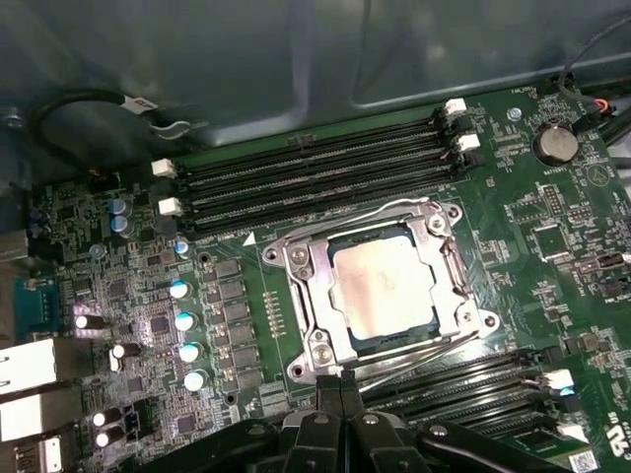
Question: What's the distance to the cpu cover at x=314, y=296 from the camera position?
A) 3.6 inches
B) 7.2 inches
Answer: B

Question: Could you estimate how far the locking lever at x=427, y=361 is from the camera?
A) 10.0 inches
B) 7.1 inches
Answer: B

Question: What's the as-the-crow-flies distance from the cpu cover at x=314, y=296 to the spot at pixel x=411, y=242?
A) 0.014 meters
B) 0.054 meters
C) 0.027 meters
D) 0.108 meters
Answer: B

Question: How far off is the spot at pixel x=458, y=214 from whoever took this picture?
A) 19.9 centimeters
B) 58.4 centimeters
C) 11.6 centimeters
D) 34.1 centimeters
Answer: A

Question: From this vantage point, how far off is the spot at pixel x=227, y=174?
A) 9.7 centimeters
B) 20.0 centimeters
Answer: B

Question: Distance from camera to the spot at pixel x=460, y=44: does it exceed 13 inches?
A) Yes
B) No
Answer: B

